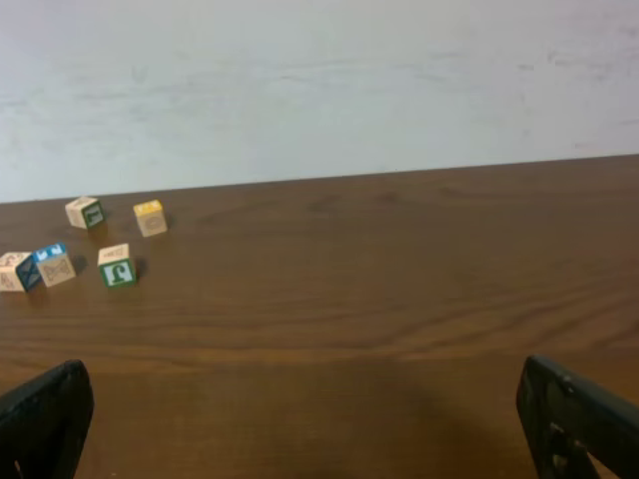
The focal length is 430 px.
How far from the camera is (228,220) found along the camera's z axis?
524mm

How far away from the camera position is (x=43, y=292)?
415mm

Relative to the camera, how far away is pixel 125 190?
609mm

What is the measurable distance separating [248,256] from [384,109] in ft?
0.89

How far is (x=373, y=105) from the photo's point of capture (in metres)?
0.56

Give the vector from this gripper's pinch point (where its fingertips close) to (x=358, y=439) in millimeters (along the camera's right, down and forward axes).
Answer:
(29, 89, 172)

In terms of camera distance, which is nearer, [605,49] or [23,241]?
[23,241]

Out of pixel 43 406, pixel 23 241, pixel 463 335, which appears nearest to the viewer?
pixel 43 406

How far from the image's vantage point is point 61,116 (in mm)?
553

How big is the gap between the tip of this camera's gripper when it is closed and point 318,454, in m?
0.19

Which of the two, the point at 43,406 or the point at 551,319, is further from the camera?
the point at 551,319

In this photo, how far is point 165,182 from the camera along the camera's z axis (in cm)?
60.5

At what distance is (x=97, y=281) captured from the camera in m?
0.43

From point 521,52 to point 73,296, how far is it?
58.3 cm

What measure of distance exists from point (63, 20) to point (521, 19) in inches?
21.59

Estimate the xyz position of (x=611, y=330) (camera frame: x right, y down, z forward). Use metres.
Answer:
(0.219, 0.069, 0.335)

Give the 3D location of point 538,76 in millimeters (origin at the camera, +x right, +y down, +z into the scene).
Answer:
(277, -207, 560)

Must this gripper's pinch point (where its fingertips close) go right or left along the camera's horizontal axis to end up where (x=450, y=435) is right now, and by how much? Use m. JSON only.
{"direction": "right", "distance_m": 0.085}

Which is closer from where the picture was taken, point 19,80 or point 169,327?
point 169,327

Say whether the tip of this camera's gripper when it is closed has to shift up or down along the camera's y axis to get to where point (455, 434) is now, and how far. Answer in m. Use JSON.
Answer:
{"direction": "down", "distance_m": 0.084}

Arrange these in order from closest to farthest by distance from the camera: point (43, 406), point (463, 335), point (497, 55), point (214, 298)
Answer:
1. point (43, 406)
2. point (463, 335)
3. point (214, 298)
4. point (497, 55)

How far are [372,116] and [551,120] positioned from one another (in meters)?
0.24

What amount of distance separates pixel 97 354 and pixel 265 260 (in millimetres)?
177

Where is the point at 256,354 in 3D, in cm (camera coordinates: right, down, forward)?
(-4.9, 8.9, 33.2)

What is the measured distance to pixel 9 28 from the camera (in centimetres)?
49.8

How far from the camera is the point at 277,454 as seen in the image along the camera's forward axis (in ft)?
0.85

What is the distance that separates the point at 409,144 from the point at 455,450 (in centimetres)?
42.4
